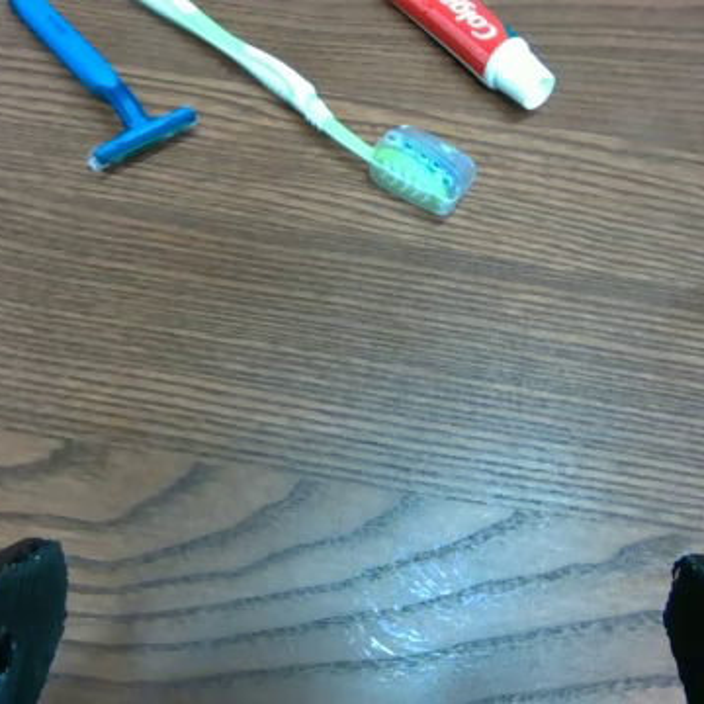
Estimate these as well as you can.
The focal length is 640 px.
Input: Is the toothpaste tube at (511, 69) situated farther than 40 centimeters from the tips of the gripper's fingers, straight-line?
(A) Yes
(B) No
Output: (B)
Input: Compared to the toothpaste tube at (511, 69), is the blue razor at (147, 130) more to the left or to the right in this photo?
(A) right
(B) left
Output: (B)
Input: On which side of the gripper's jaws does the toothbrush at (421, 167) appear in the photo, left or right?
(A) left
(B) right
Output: (B)
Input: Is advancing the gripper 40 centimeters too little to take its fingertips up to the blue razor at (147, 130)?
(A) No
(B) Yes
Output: (A)
